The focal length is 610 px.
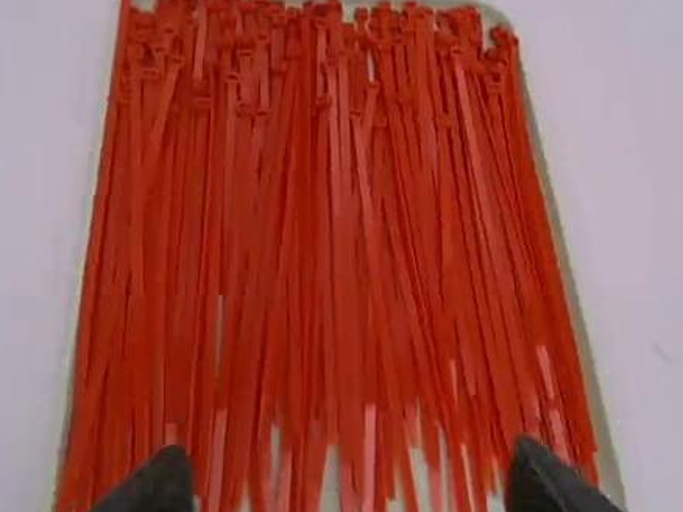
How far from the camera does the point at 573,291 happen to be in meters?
0.344

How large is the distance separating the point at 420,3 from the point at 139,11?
0.189 metres

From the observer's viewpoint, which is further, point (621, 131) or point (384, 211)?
point (621, 131)

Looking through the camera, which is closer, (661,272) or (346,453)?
(346,453)

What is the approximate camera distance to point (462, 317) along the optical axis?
325 mm

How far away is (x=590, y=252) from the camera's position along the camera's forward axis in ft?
1.187

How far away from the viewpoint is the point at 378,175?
0.355 m

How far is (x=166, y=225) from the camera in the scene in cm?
32.6

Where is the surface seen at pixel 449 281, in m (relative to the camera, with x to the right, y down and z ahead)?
(0.059, 0.014, 0.332)

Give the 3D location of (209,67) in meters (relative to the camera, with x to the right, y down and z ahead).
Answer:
(-0.081, -0.115, 0.373)

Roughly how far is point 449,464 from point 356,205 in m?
0.146

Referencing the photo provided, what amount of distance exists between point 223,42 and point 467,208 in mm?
184

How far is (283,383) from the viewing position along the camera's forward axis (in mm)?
302

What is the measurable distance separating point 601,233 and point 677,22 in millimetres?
215

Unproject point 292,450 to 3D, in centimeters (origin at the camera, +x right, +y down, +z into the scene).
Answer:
(-2.3, 9.2, 29.0)

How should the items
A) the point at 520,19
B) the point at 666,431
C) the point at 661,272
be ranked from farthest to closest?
the point at 520,19
the point at 661,272
the point at 666,431

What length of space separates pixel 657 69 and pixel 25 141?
42.5 centimetres

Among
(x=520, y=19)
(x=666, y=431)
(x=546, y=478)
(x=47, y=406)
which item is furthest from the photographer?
(x=520, y=19)

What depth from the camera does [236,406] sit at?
293 millimetres

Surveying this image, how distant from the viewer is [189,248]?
1.059 ft

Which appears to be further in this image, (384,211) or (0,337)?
(384,211)

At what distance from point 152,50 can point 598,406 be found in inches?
12.93

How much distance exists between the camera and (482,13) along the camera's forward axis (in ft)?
1.405
